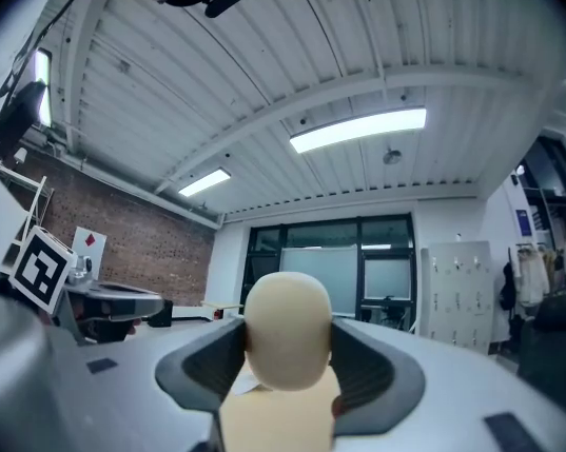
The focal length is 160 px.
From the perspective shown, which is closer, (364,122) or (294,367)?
(294,367)

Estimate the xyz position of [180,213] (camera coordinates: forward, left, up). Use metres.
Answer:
(3.183, 2.241, 0.312)

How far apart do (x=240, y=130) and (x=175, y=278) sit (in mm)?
3388

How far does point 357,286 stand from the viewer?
7.760ft

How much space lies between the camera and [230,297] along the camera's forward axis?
325.1cm

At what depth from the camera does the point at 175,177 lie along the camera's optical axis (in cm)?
231.8

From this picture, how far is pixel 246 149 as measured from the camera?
2002mm

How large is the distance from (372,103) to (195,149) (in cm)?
219.9

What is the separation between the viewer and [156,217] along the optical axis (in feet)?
9.699

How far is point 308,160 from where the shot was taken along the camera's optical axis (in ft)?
6.856

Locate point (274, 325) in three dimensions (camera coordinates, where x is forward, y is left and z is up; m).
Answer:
(0.080, 0.005, -0.056)

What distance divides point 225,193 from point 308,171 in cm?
177.1

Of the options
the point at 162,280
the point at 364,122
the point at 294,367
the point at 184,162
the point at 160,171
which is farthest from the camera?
the point at 162,280

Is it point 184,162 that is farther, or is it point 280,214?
point 280,214

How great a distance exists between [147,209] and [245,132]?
283.7 centimetres

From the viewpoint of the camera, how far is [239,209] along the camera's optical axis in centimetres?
379.4

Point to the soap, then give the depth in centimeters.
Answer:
(288,333), 7.8 centimeters

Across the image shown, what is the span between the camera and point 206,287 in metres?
3.756
